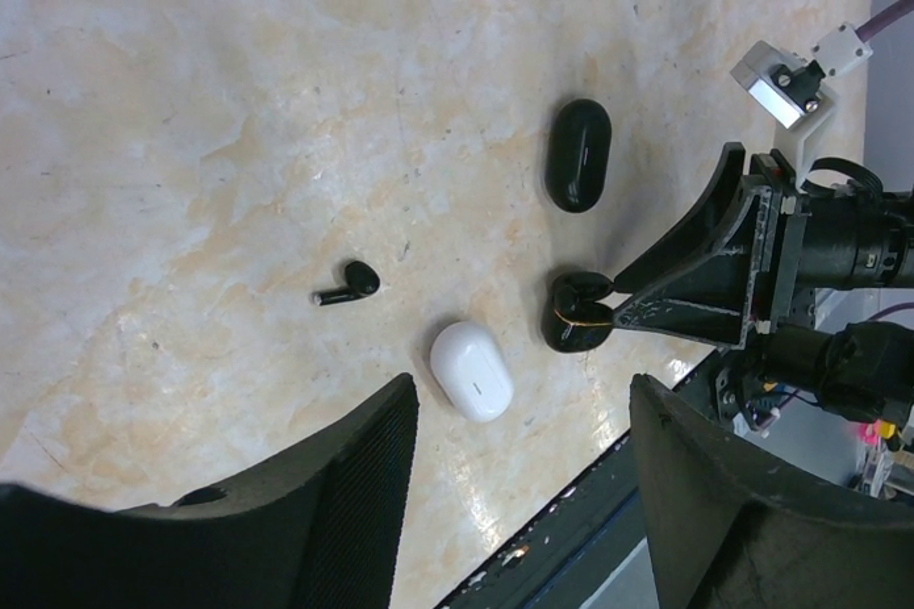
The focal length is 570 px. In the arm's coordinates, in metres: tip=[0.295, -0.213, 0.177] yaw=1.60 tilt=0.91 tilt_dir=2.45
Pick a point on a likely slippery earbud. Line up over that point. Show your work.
Likely slippery earbud: at (362, 279)
Going straight down, the gripper lands at: (304, 295)
Gap right in the image: about 0.026 m
Gap up in the image: about 0.005 m
Image right, in the arm's axes = (cos(yaw), sin(yaw)) = (cos(1.60), sin(1.60)) = (-0.029, 1.000)
Image up, in the arm's axes = (-sin(yaw), cos(yaw)) = (-1.000, -0.029)
Move = gap right * image right + gap up * image up = 0.026 * (-0.029, 1.000) + 0.005 * (-1.000, -0.029) = (-0.006, 0.026) m
New position = tip + move = (0.295, -0.213) + (-0.006, 0.026) = (0.289, -0.187) m
Distance to move = sqrt((-0.006)^2 + 0.026^2) = 0.027 m
Lined up to begin with (within 0.02 m)? 0.027 >= 0.02, so no
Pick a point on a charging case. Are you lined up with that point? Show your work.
Charging case: at (467, 361)
Going straight down, the gripper lands at: (304, 295)
Gap right in the image: about 0.079 m
Gap up in the image: about -0.044 m
Image right, in the arm's axes = (cos(yaw), sin(yaw)) = (cos(1.60), sin(1.60)) = (-0.029, 1.000)
Image up, in the arm's axes = (-sin(yaw), cos(yaw)) = (-1.000, -0.029)
Move = gap right * image right + gap up * image up = 0.079 * (-0.029, 1.000) + (-0.044) * (-1.000, -0.029) = (0.042, 0.080) m
New position = tip + move = (0.295, -0.213) + (0.042, 0.080) = (0.337, -0.133) m
Distance to move = sqrt(0.042^2 + 0.080^2) = 0.090 m
Lined up (within 0.02 m)? 0.090 >= 0.02, so no
